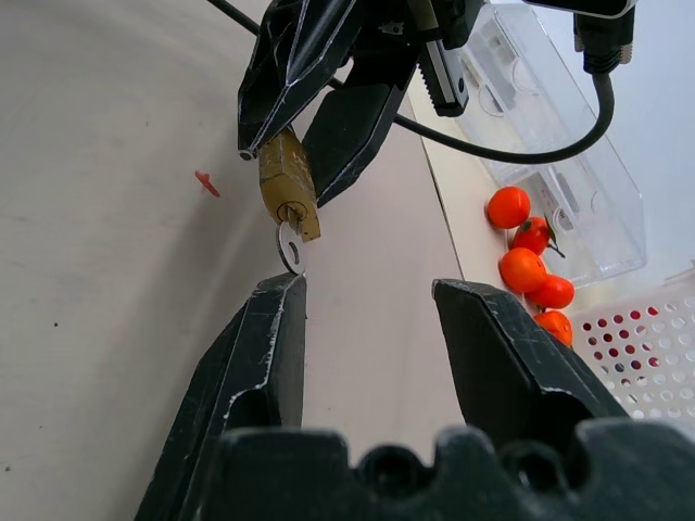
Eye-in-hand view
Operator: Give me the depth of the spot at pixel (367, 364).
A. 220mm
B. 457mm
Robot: A
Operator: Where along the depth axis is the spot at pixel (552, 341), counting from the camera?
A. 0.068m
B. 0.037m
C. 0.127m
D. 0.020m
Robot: A
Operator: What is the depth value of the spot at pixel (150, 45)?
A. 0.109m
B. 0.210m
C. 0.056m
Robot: B
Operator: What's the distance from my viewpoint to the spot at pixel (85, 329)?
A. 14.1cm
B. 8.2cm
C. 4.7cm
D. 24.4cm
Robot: A
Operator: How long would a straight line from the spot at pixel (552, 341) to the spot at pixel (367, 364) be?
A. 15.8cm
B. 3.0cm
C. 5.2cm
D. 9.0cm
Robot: A
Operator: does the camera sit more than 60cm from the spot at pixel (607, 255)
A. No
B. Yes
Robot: A
